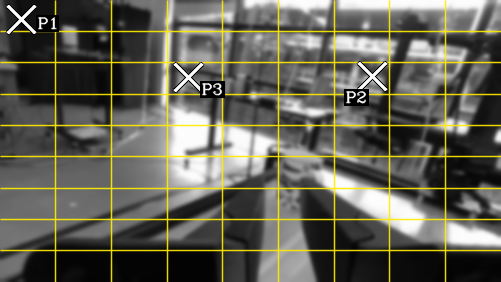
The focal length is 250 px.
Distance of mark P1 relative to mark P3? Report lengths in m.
approx 2.29 m
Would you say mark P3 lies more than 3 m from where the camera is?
yes
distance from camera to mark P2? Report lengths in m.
Its depth is about 3.12 m.
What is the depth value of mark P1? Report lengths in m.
The camera is 3.21 m from mark P1.
